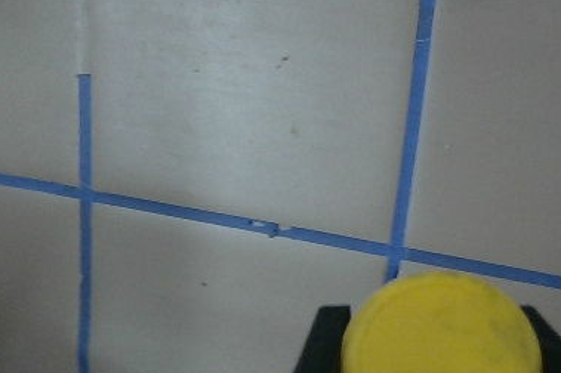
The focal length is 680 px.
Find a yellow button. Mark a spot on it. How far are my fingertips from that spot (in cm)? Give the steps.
Where the fingertips would meet: at (427, 350), depth ~ 16.0 cm
Yellow button: at (440, 363), depth ~ 12.5 cm
Ahead = object depth - fingertip depth = 12.5 - 16.0 = -3.5 cm
Right of the fingertips ~ 0.0 cm
Down from the fingertips ~ -1.1 cm
Distance = sqrt(ahead**2 + right**2 + down**2) = sqrt((-3.5)**2 + 0.0**2 + (-1.1)**2) = 3.7 cm
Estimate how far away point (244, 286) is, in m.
0.528
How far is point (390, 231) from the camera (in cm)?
49.3
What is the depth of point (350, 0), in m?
0.458
